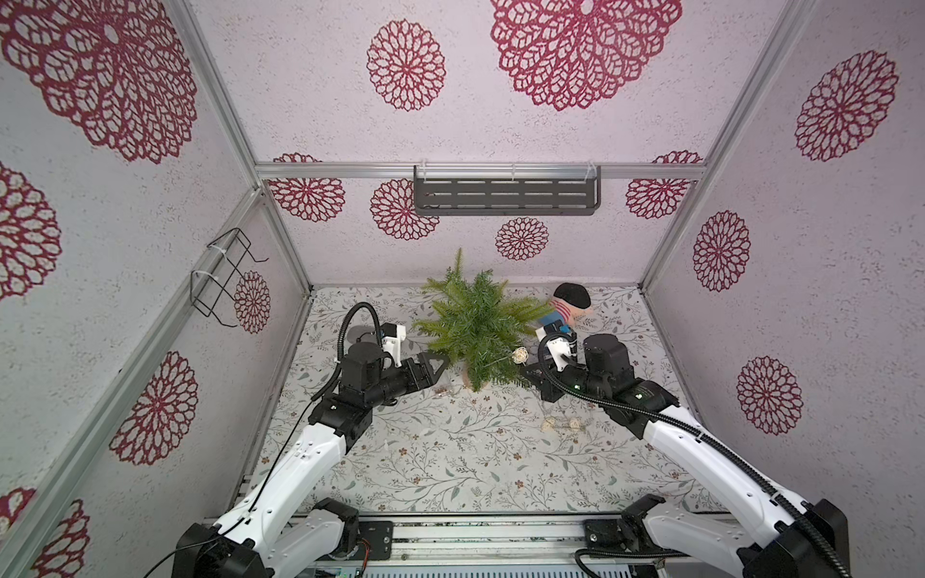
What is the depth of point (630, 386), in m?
0.61
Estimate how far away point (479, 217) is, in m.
1.09
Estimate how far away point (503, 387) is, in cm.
99.6
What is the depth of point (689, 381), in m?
1.06
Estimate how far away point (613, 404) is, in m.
0.54
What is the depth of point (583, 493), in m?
0.82
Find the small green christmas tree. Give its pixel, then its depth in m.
(479, 326), 0.769 m
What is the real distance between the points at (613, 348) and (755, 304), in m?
0.51
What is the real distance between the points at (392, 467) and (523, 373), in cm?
39.4
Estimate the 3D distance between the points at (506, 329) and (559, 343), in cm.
13.3
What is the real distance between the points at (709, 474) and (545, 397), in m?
0.27
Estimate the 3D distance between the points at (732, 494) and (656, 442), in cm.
10.4
